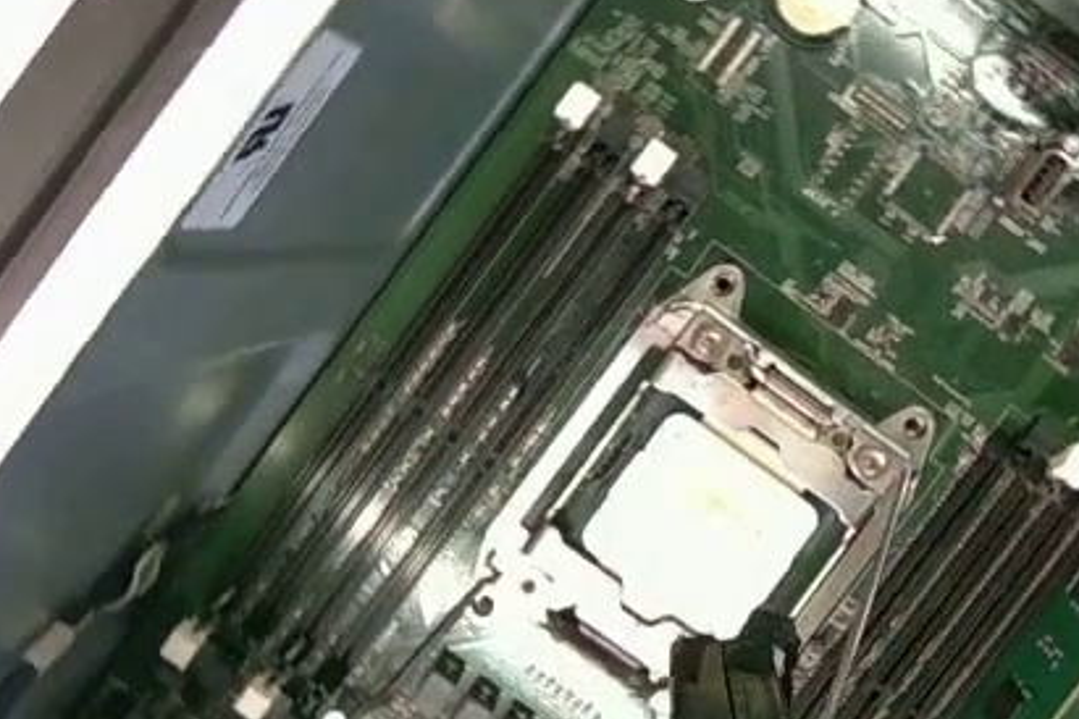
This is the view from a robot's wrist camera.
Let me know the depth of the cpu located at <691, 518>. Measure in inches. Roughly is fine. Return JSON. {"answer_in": 9}
